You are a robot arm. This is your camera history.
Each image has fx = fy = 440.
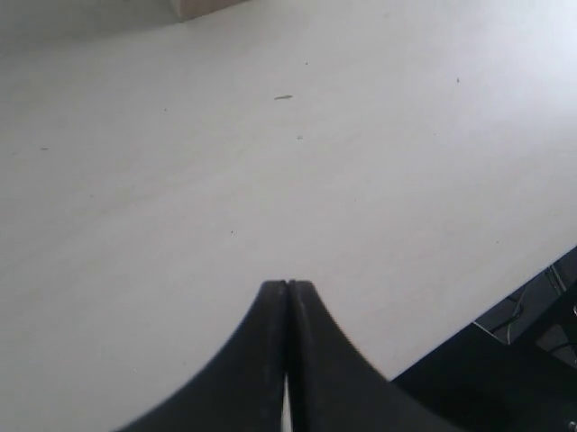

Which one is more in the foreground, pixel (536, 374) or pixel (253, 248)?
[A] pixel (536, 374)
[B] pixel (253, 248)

[B] pixel (253, 248)

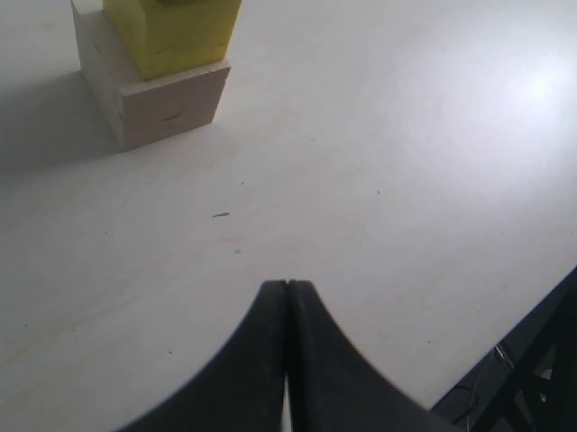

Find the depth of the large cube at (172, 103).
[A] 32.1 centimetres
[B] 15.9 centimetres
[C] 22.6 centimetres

[A] 32.1 centimetres

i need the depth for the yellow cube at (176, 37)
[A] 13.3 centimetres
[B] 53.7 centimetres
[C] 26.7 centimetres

[C] 26.7 centimetres

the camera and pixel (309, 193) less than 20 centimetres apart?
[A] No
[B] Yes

[A] No

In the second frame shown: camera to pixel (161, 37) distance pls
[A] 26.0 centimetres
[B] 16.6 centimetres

[A] 26.0 centimetres

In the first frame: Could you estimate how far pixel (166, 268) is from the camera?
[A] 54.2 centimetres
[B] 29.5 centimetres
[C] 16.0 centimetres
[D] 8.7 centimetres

[B] 29.5 centimetres

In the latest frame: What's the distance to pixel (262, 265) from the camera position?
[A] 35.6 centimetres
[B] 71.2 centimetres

[A] 35.6 centimetres

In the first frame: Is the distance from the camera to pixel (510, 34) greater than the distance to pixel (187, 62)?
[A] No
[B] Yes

[B] Yes

